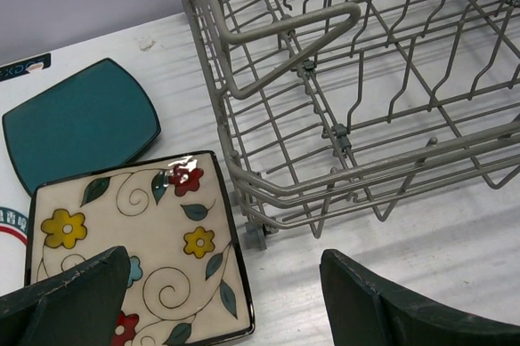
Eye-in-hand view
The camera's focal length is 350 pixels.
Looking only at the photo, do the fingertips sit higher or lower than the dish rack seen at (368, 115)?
lower

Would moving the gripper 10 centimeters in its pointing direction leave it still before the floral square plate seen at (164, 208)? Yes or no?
yes

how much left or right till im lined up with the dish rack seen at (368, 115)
15.8 centimeters to the right

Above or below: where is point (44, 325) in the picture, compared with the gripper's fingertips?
below

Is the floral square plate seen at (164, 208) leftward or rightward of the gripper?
left

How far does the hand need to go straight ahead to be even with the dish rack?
about 26.9 centimeters

